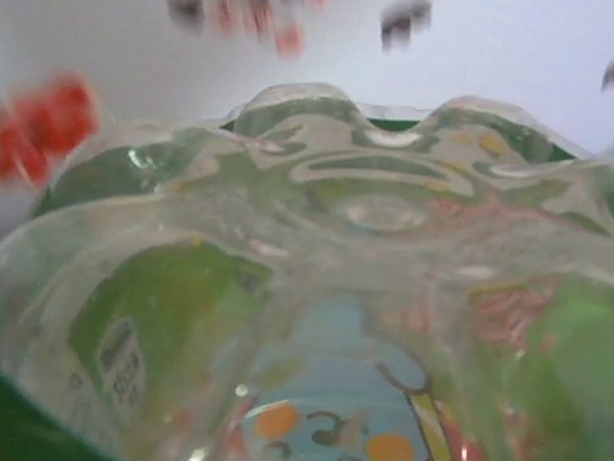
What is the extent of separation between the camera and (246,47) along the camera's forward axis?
431 millimetres

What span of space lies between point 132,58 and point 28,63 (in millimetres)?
62

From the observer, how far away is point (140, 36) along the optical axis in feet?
1.309

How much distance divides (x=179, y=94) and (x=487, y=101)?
28.7 centimetres

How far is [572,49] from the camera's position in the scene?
54.0 centimetres

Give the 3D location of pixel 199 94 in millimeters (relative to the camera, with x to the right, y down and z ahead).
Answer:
(-78, -99, 457)

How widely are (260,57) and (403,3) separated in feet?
0.358

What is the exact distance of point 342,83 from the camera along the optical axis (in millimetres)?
491

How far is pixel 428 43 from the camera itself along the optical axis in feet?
1.573

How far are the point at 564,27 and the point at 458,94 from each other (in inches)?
4.09

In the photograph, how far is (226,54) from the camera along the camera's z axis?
0.430 meters

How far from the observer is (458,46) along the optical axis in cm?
49.2

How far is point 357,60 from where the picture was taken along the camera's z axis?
1.555ft

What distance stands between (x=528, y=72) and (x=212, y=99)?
0.289 meters

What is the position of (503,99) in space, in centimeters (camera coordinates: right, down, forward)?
(18.7, -12.4, 57.6)

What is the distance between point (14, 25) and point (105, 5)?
53mm

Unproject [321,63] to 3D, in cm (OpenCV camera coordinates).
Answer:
(1.2, -12.6, 46.6)

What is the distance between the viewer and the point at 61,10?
0.366 metres
